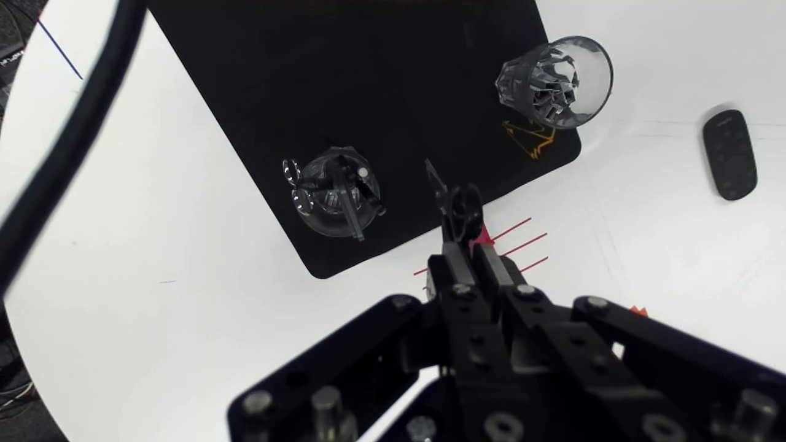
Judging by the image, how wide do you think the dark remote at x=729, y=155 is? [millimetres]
55
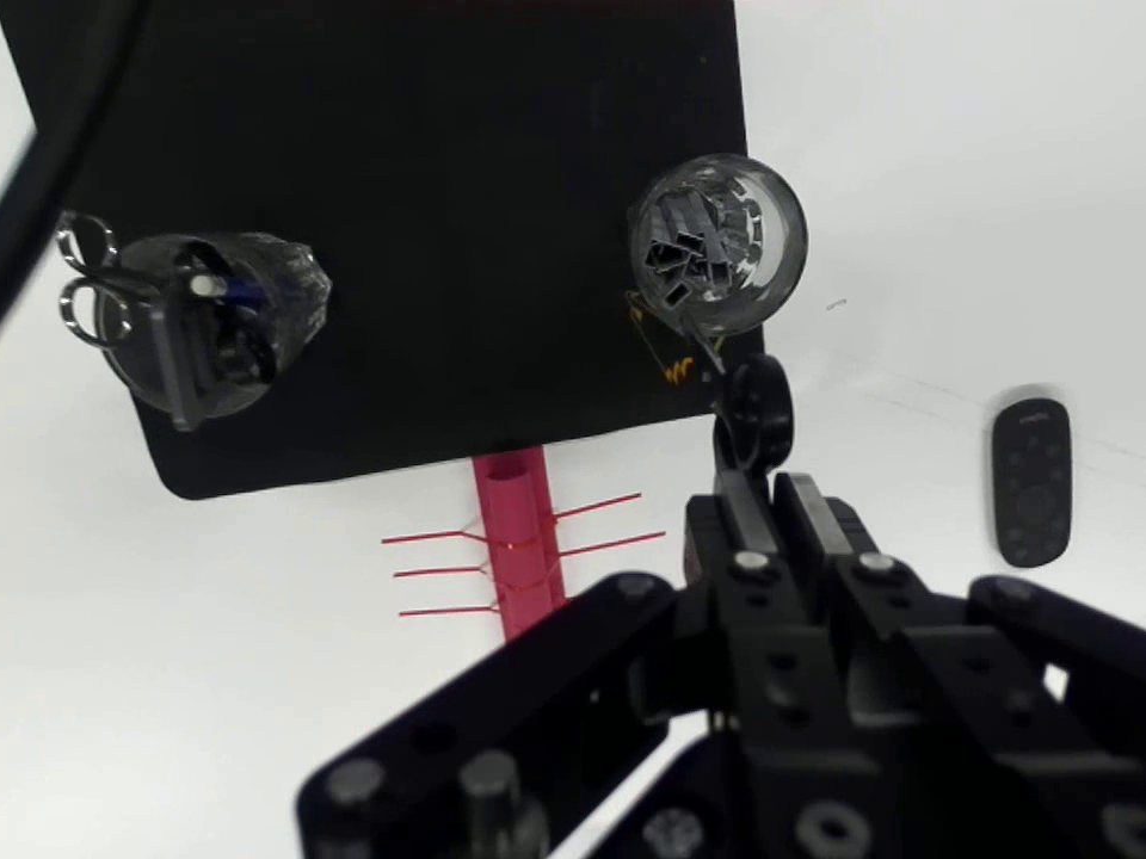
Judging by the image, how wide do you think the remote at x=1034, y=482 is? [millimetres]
54
